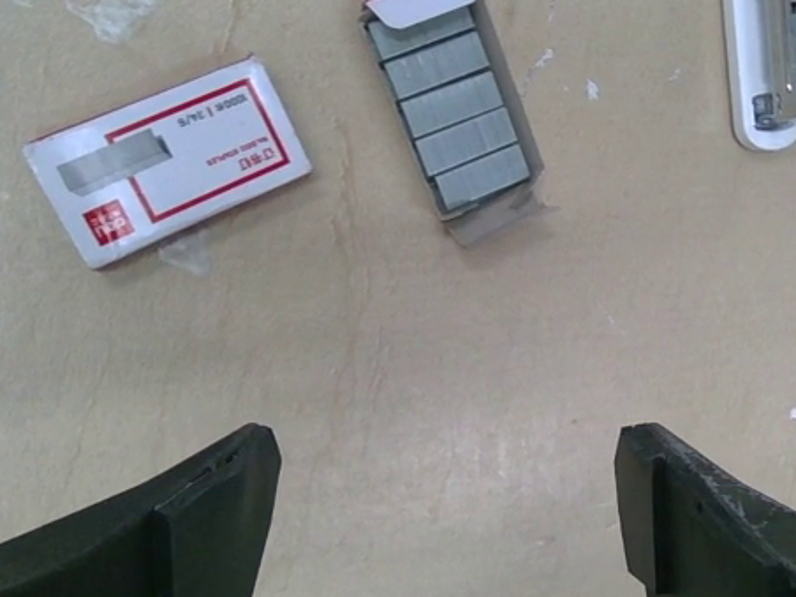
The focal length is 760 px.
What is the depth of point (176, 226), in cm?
21.5
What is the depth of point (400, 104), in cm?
24.5
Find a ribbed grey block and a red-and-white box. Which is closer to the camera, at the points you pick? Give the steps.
Ribbed grey block: pixel (476, 138), depth ≈ 25.4 cm
Red-and-white box: pixel (180, 155), depth ≈ 21.3 cm
Compare the depths: 21.3 < 25.4
Closer: red-and-white box
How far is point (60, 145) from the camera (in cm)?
20.2
